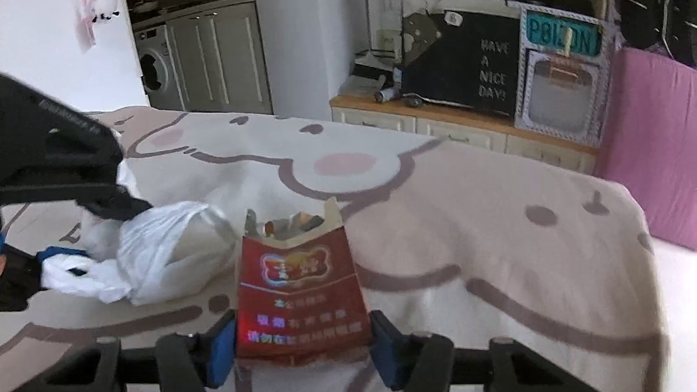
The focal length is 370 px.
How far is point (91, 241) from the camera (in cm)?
19.1
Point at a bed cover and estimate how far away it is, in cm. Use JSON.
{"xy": [498, 240], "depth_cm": 20.6}
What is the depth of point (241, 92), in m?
2.366
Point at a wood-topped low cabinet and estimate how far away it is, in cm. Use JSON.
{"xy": [458, 113], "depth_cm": 168.1}
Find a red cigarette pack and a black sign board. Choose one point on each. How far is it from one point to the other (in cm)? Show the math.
Red cigarette pack: pixel (299, 289), depth ≈ 13.7 cm
Black sign board: pixel (463, 66), depth ≈ 155.7 cm
Offset across the image ≈ 110.5 cm
Depth offset = 155.7 - 13.7 = 142.0 cm
Total distance = sqrt(offset across the image^2 + depth offset^2) = sqrt(110.5^2 + 142.0^2) = 179.9 cm
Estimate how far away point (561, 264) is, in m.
0.181
